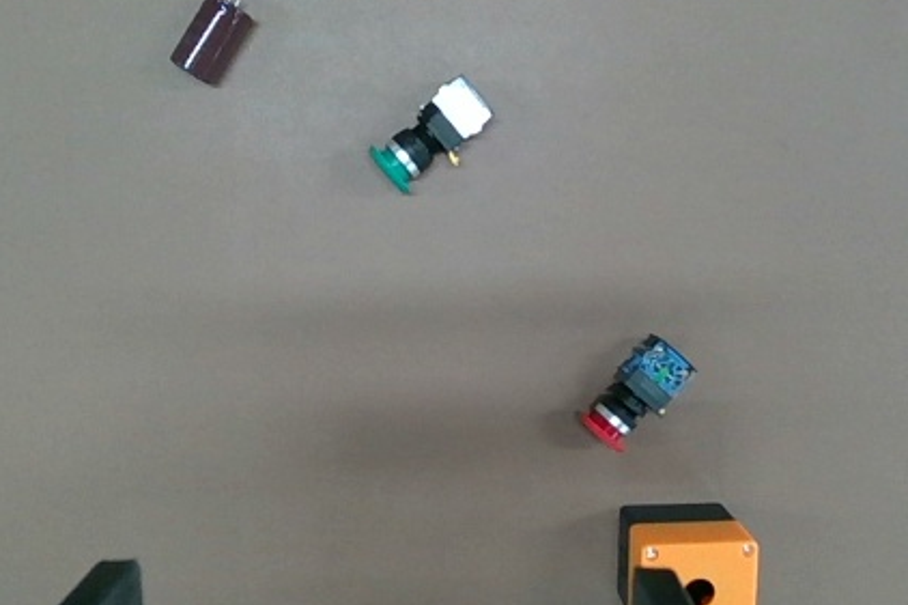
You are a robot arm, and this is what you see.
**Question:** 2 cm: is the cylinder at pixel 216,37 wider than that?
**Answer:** Yep.

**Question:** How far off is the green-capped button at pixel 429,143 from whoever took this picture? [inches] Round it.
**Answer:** 21

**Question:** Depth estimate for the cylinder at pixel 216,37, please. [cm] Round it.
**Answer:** 52

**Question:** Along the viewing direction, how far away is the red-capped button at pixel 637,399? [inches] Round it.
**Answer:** 22

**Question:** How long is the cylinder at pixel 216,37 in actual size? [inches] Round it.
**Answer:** 2

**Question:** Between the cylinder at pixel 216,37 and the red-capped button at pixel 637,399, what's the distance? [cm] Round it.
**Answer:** 36

